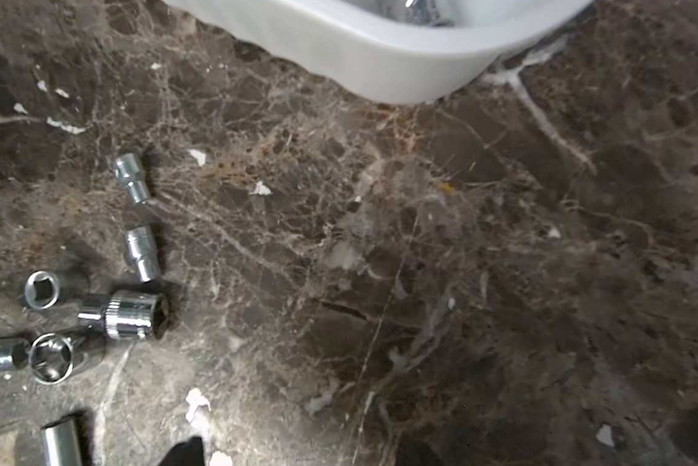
<question>The thin socket at (x=126, y=168) is to the right of the end effector, true?</question>
<answer>no</answer>
<question>In the wrist-mounted camera's frame, is an up or a down shift needed to point at the thin socket at (x=126, y=168)? Reply in plain English.</question>
<answer>Move the hand up.</answer>
<question>Determine the axial distance between the fingertips and the thin socket at (x=126, y=168). [cm] Reply in plain English.</question>
<answer>9 centimetres ahead.</answer>
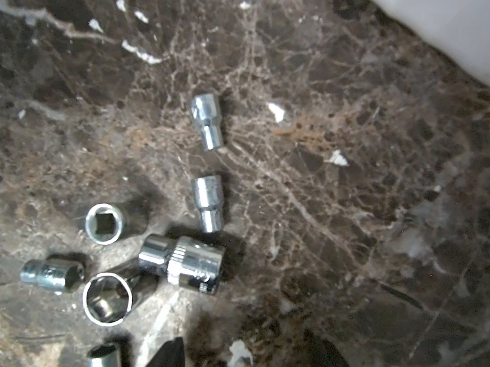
<question>The thin socket at (x=54, y=273) is to the right of the end effector, true?</question>
<answer>no</answer>
<question>In the wrist-mounted camera's frame, is an up or a down shift needed to point at the thin socket at (x=54, y=273)? Reply in plain English.</question>
<answer>Move the hand up.</answer>
<question>Determine the axial distance between the fingertips and the thin socket at (x=54, y=273). [cm] Reply in plain English.</question>
<answer>1 centimetre ahead.</answer>
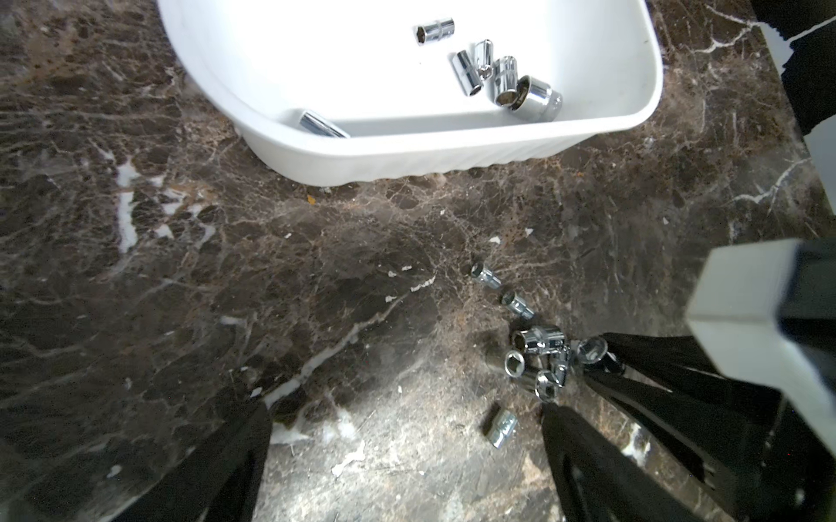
<question>The chrome socket at (x=538, y=102) is to the right of the end effector, true?</question>
<answer>yes</answer>
<question>In the wrist-mounted camera's frame, is an up or a down shift needed to point at the chrome socket at (x=538, y=102)? Reply in plain English.</question>
<answer>Move the hand up.</answer>
<question>Determine the axial distance between the fingertips and the short socket at (x=466, y=71). [cm] Reply in plain English.</question>
<answer>16 centimetres ahead.</answer>
